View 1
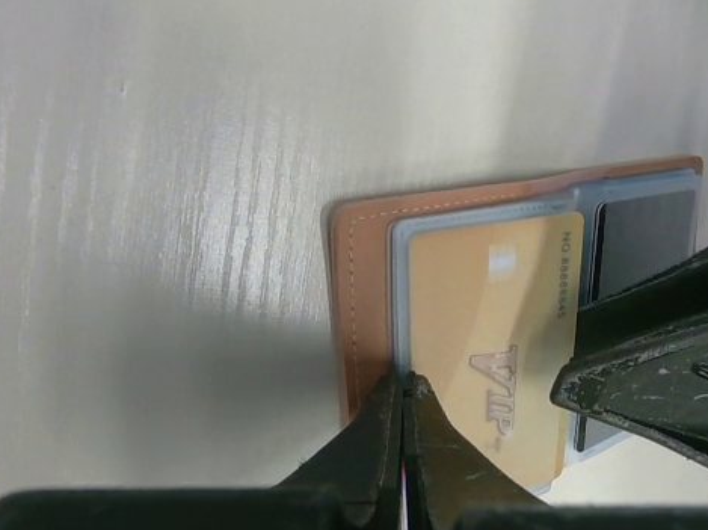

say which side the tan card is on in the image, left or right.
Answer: right
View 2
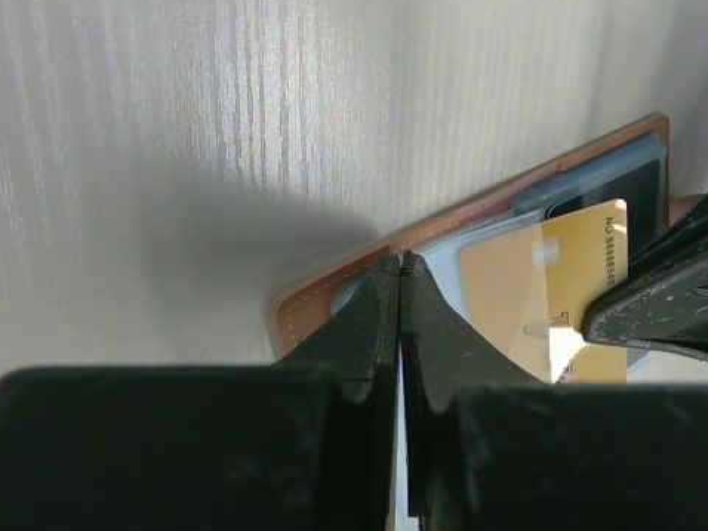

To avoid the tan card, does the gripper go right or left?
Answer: left
